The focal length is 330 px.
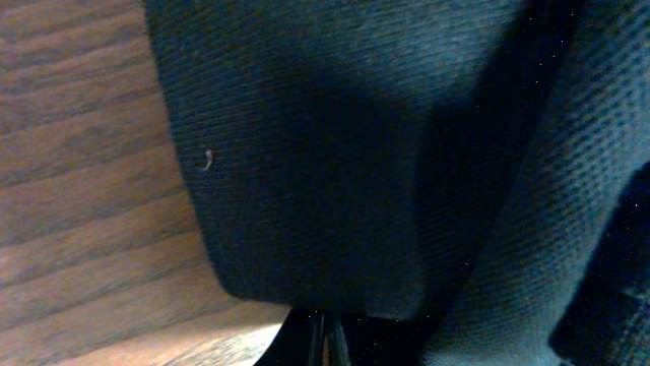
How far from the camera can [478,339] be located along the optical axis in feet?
0.230

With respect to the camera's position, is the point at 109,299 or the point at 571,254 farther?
the point at 109,299

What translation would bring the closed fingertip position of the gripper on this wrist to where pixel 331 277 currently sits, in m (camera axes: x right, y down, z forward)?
(0.002, -0.010, -0.011)

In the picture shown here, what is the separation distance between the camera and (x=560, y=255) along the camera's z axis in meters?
0.061

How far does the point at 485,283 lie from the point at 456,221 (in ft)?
0.050

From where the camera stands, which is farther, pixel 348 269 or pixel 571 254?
pixel 348 269

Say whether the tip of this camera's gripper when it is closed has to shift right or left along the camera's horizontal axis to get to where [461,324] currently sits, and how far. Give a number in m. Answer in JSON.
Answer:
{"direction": "right", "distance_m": 0.030}

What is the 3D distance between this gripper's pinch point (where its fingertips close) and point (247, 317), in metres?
0.023

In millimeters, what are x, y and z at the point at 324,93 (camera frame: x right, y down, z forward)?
(-1, -20, 72)

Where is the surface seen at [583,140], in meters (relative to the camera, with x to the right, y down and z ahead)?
(0.043, -0.007, 0.055)

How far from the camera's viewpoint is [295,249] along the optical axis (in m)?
0.083

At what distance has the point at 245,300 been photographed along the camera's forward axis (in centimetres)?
9.2

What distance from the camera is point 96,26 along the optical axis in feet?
0.234

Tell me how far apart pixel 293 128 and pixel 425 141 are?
0.030m

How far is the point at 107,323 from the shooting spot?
8.6 centimetres

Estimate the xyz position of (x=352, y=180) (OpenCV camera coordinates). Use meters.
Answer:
(0.006, -0.001, 0.078)

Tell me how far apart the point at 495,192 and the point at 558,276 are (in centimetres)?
2.0

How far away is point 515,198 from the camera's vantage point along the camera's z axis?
0.063 m

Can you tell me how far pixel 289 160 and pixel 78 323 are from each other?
0.070 m

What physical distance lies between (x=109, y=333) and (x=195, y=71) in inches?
2.83

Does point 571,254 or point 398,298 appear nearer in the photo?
point 571,254

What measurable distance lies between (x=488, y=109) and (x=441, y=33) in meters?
0.019

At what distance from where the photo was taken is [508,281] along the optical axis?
65 millimetres

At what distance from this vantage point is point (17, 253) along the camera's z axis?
0.254ft
